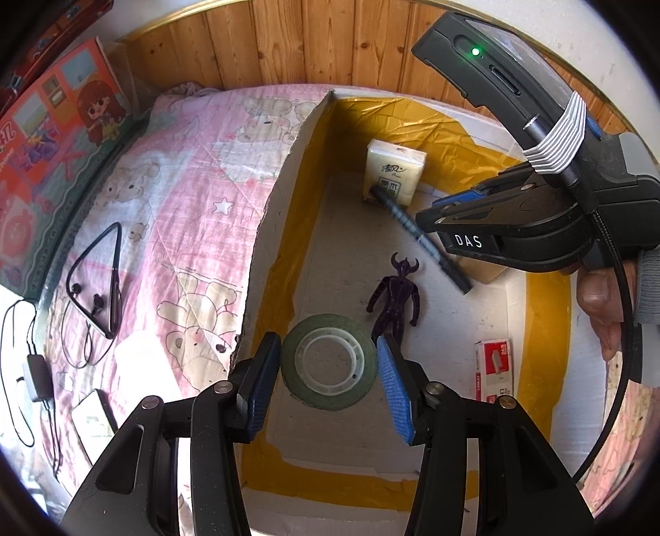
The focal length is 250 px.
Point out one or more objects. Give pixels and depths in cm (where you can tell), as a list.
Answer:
- phone [93,417]
- pink teddy-print quilt [186,186]: 29.2 cm
- tissue pack [394,175]: 22.3 cm
- cardboard box [285,198]: 14.7 cm
- toy washing-machine carton [54,136]

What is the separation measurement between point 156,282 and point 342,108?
26.0 centimetres

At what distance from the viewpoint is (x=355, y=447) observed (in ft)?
0.57

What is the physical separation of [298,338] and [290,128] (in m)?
0.34

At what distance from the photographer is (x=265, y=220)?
0.12m

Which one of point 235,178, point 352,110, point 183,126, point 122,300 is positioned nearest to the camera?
point 352,110

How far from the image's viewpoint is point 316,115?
0.568ft

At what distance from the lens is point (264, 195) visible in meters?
0.28

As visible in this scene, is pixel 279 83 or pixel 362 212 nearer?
pixel 362 212

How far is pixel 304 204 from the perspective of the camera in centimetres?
19.4

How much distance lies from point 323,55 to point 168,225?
0.40 metres

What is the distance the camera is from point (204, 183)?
294 mm

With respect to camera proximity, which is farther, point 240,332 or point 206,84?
point 206,84

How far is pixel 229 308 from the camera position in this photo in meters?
0.23

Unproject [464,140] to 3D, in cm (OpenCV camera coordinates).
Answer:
(13.6, -13.1, 20.1)

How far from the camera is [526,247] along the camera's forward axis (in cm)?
7.1

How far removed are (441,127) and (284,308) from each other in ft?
0.71

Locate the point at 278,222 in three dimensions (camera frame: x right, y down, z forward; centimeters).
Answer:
(-2.7, -2.9, 14.2)
